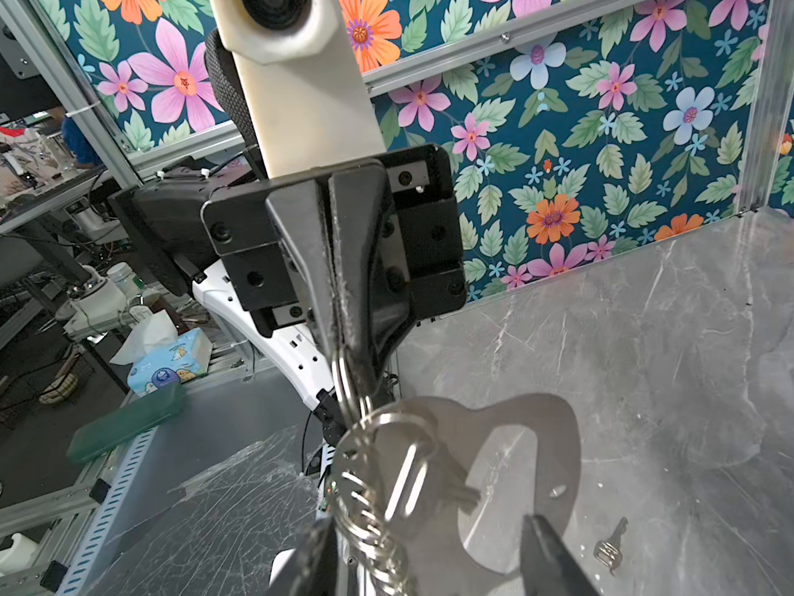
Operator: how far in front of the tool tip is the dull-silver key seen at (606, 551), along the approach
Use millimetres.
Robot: 202 mm
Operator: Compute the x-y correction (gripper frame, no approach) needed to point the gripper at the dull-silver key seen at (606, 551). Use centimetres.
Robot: Right: 18.6 cm, down: 31.2 cm
